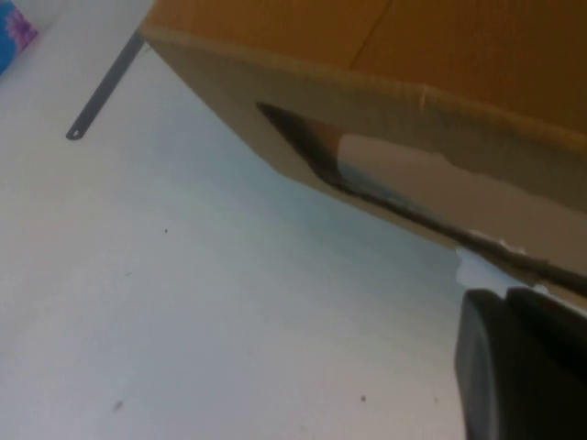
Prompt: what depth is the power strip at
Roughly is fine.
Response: I can't find the power strip in this picture.

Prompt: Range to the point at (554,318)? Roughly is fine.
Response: 94 mm or so.

